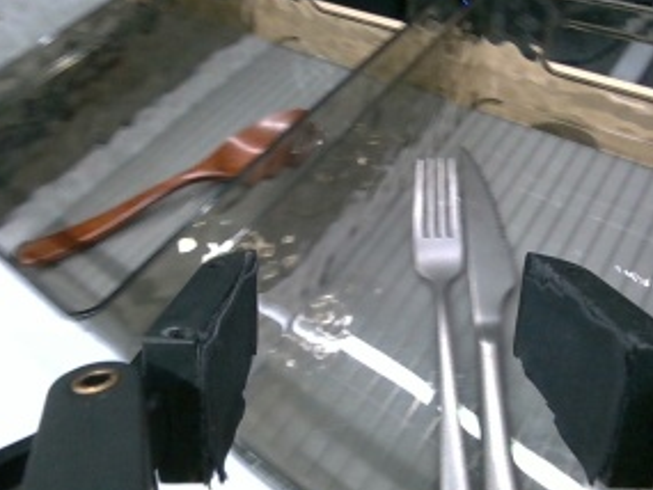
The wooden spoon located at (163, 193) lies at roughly 293 millimetres from the camera.
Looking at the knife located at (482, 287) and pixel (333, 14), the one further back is pixel (333, 14).
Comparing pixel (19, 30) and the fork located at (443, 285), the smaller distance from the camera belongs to the fork located at (443, 285).
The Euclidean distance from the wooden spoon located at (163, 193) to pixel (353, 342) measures 146 millimetres.
